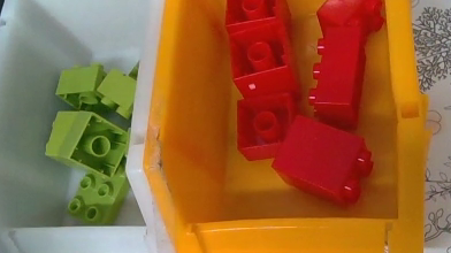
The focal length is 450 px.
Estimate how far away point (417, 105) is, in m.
0.175
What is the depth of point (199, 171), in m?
0.240
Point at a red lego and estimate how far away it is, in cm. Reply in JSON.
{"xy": [322, 159], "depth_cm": 22.7}
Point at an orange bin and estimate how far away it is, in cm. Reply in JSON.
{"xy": [214, 228], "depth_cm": 22.1}
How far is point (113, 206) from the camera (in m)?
0.290
